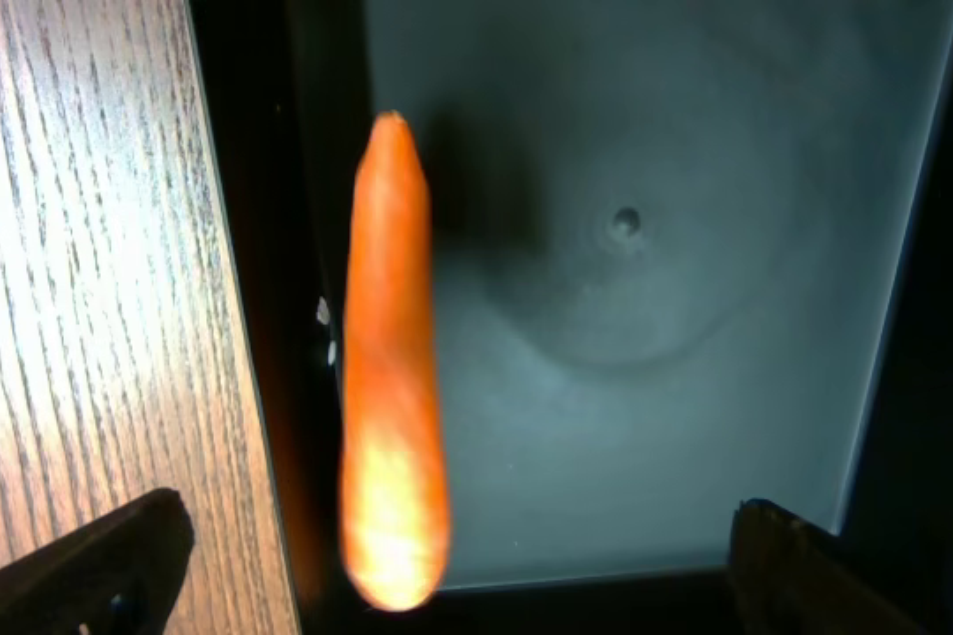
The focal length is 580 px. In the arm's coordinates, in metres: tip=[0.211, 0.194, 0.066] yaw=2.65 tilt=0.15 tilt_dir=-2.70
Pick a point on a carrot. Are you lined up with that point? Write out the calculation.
Carrot: at (392, 484)
Where the gripper would land: (441, 392)
Error right in the picture ≈ -0.013 m
Error up in the picture ≈ -0.023 m
Picture right, in the arm's axes = (cos(yaw), sin(yaw)) = (cos(2.65), sin(2.65)) = (-0.882, 0.472)
Picture up, in the arm's axes = (-sin(yaw), cos(yaw)) = (-0.472, -0.882)
Move = error right * picture right + error up * picture up = -0.013 * (-0.882, 0.472) + (-0.023) * (-0.472, -0.882) = (0.022, 0.014) m
New position = tip + move = (0.211, 0.194) + (0.022, 0.014) = (0.233, 0.208) m
Distance to move = sqrt(0.022^2 + 0.014^2) = 0.026 m
Lined up (within 0.02 m)? 0.026 >= 0.02, so no
